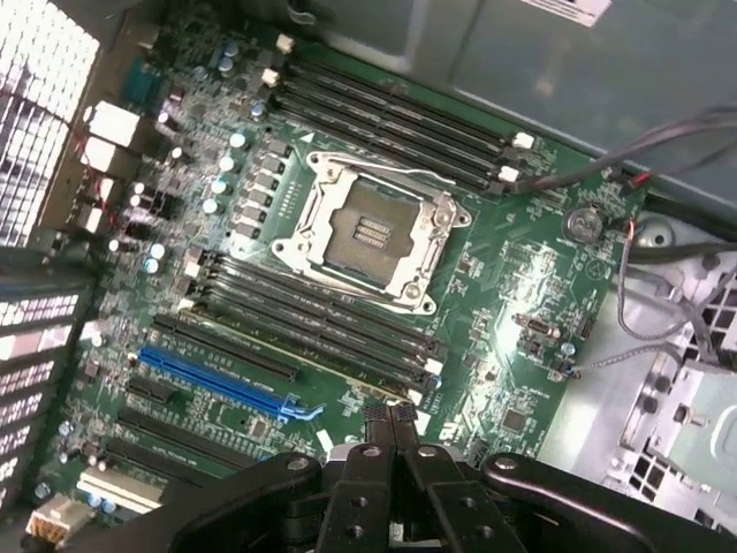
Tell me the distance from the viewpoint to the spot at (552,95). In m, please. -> about 0.225 metres
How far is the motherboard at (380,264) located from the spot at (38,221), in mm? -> about 184 millimetres
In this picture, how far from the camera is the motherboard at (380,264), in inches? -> about 10.5 inches
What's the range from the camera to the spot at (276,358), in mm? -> about 272 millimetres
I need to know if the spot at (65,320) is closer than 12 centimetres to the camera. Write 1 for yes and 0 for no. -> 0
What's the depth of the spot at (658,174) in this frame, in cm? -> about 25.8 centimetres
